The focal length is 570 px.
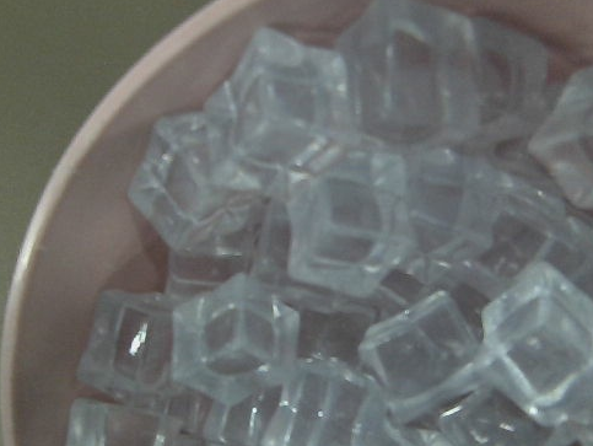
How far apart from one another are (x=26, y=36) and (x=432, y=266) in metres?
0.182

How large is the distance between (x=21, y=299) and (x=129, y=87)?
5.0 centimetres

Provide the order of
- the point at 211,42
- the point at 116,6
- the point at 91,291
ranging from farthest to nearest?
1. the point at 116,6
2. the point at 91,291
3. the point at 211,42

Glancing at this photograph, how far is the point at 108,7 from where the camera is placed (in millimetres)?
215

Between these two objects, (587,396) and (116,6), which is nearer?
(587,396)

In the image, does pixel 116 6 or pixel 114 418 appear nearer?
pixel 114 418

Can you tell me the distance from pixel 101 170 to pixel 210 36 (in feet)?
0.126

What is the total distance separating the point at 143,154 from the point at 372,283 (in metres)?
0.064

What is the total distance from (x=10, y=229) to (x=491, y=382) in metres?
0.192

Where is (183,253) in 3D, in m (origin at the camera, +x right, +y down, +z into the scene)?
(-0.030, 0.008, 0.149)

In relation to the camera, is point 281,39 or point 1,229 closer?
point 281,39

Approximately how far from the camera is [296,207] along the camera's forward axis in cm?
14.1

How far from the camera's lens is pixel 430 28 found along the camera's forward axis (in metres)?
0.127

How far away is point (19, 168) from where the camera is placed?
22.8 centimetres

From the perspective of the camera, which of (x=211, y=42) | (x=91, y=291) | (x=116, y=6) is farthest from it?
(x=116, y=6)

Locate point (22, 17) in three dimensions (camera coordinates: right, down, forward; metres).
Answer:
(-0.106, -0.079, 0.224)

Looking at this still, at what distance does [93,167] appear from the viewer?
0.126 meters

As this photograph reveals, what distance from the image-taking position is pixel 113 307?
14.5cm

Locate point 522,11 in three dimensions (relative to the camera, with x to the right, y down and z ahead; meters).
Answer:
(0.049, -0.046, 0.128)

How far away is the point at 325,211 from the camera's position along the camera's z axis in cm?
13.8

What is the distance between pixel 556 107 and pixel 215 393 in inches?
4.27

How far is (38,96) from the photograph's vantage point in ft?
0.736

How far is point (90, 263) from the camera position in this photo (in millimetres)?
139
